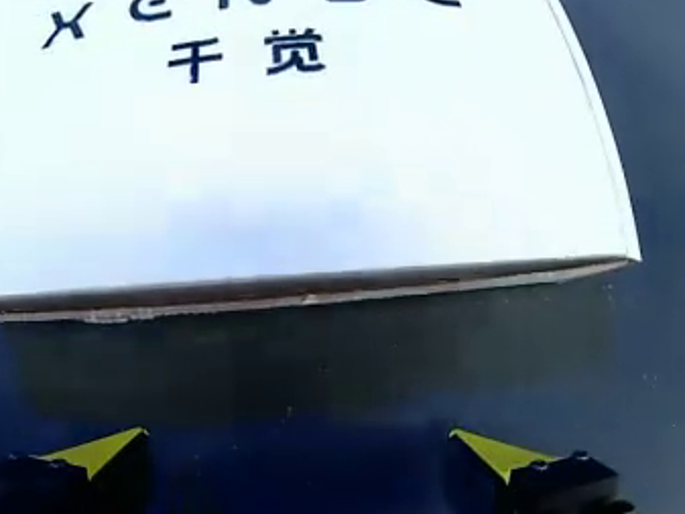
measured depth of the point at (21, 131): 8.7 cm
the point at (592, 478) or the point at (198, 84) farther away: the point at (198, 84)
camera range to the point at (133, 364): 11.7 cm
shallower of the point at (307, 350) and the point at (127, 169): the point at (127, 169)
camera range to the point at (405, 352): 12.7 cm
straight-line distance the point at (405, 352) to the point at (307, 350): 2.9 cm
